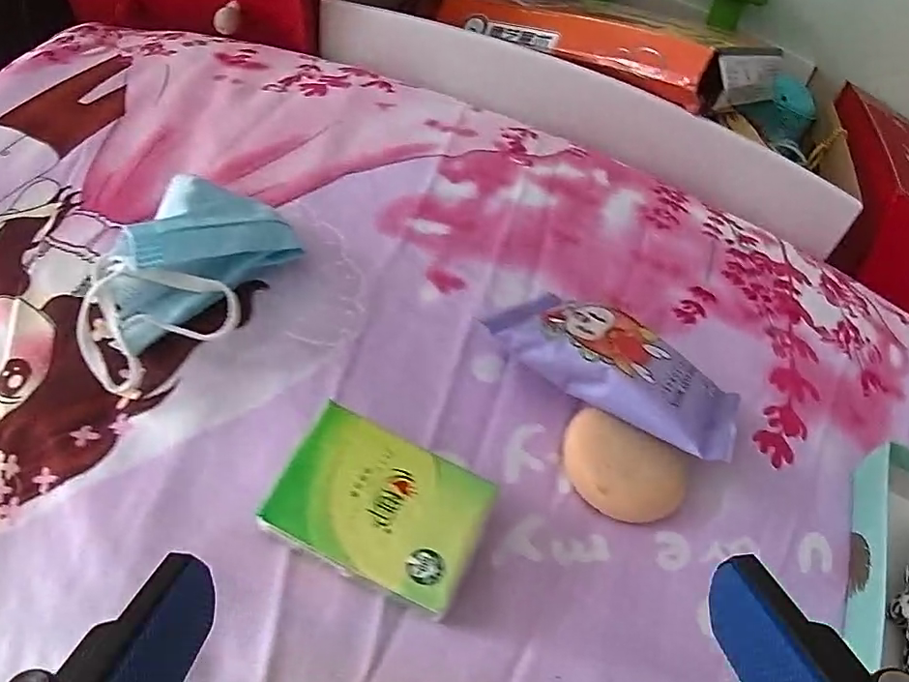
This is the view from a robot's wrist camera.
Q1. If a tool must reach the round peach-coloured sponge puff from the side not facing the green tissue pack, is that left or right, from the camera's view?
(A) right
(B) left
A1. (A)

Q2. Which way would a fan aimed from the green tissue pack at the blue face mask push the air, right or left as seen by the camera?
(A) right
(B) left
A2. (B)

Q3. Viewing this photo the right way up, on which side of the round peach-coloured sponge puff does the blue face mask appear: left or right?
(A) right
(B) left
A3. (B)

